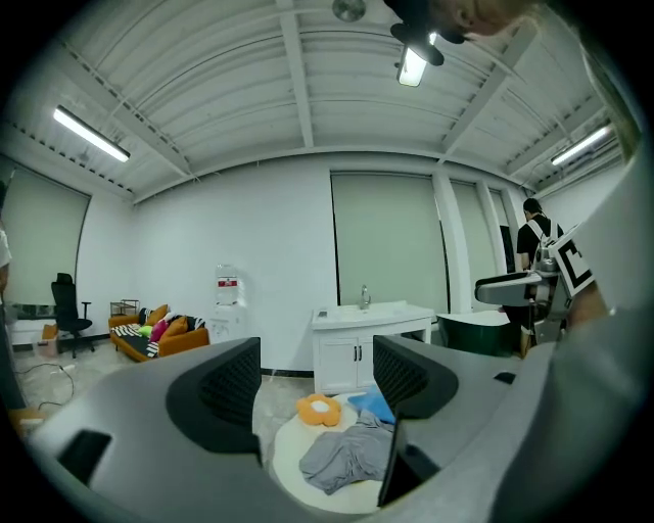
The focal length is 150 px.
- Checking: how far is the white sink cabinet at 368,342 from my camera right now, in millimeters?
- 1054 millimeters
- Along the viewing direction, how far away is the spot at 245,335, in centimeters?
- 144.5 centimeters
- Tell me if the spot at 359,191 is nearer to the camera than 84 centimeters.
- no
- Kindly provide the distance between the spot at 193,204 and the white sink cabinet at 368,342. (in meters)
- 2.680 meters
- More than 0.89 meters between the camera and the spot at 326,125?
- yes
